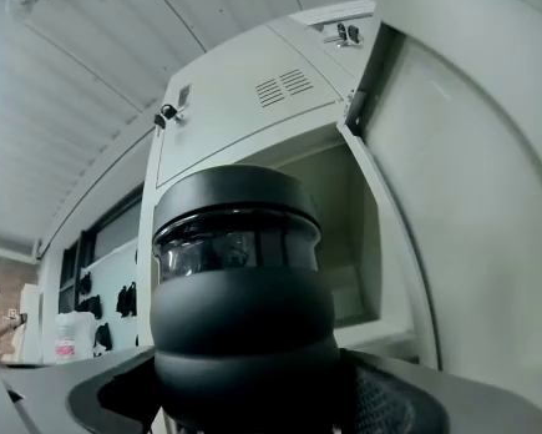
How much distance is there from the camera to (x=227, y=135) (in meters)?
0.24

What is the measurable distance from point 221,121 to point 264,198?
227mm

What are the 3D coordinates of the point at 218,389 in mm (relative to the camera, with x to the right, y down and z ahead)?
(-20, 69, 55)

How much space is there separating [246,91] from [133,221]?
2035 millimetres

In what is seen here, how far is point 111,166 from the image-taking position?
1.57 m

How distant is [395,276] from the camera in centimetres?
20.1

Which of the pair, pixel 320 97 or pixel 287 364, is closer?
pixel 287 364

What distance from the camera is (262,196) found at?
91 millimetres

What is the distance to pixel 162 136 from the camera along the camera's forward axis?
1.043 feet

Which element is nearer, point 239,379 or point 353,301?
point 239,379

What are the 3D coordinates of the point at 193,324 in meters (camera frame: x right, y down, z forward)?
(-0.031, 0.043, 0.064)

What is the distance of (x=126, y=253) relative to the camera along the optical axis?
5.012ft

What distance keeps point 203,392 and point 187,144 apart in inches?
11.98

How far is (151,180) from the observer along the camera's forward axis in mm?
270

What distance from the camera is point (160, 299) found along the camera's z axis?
7.7 cm

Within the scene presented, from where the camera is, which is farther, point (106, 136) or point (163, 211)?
point (106, 136)

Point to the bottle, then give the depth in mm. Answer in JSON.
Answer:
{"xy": [237, 296], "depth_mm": 70}

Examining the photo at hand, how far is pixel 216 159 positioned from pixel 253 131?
0.06m
